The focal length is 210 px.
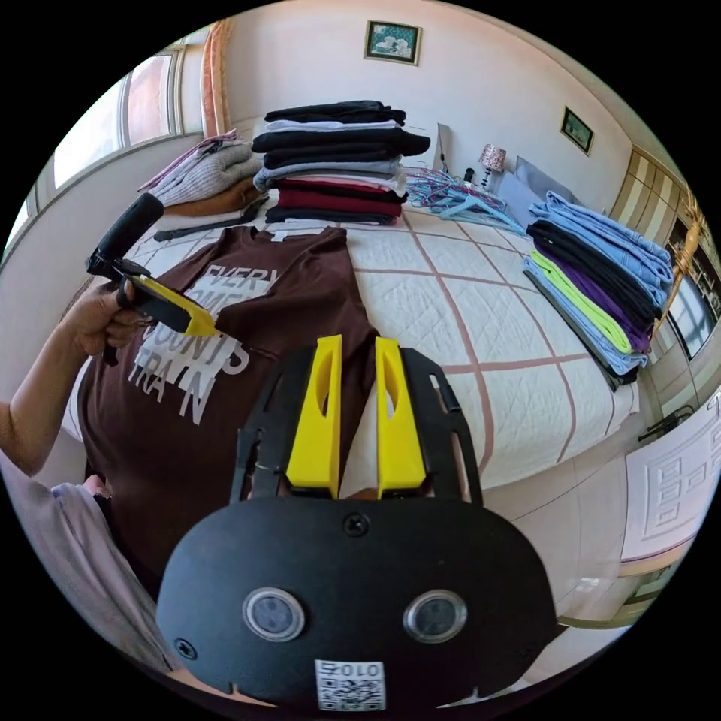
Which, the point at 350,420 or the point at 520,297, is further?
the point at 520,297

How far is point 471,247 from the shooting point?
0.48 m

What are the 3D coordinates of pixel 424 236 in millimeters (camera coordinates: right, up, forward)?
(170, 352, 479)

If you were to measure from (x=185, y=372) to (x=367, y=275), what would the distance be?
0.33 m

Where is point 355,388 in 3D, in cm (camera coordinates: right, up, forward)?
(-0.5, -2.0, 23.3)

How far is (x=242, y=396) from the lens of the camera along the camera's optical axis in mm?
214

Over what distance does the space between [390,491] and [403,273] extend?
1.277ft

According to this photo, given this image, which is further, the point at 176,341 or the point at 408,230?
the point at 408,230

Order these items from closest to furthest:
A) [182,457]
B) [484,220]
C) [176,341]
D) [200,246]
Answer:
[182,457], [176,341], [200,246], [484,220]

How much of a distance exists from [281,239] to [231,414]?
41.1 cm

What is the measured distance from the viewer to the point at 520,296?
383 millimetres

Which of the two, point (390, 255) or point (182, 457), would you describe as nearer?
point (182, 457)

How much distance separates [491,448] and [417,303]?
243 millimetres

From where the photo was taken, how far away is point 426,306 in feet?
1.07

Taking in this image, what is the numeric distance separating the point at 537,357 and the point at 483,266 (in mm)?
271

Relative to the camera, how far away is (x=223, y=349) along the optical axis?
0.24 m

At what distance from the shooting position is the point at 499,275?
1.372 feet

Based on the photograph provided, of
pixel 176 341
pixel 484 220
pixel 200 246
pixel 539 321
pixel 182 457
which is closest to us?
pixel 182 457

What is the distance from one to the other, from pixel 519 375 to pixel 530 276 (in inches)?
15.35

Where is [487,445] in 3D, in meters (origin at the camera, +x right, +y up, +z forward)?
(0.164, -0.098, 0.234)

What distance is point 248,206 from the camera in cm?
48.3

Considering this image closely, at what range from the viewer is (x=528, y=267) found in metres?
0.45

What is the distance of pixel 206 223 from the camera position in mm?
450
